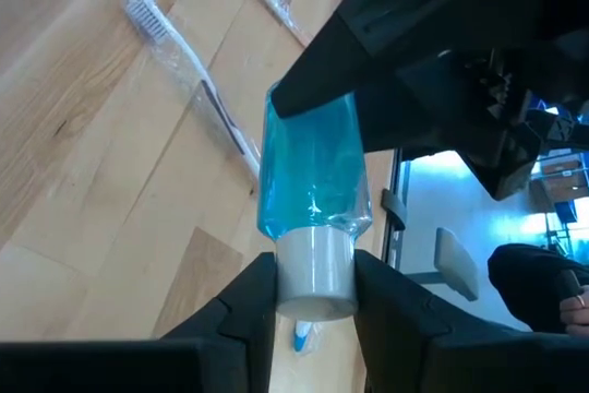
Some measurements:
Operator: Judging by the image, how wide do you think the white cap is (centimetres)? Number only.
Robot: 2.0
Operator: Where along the depth axis is the white cap, counting from the camera (centimetres)? Number only.
Robot: 9.2
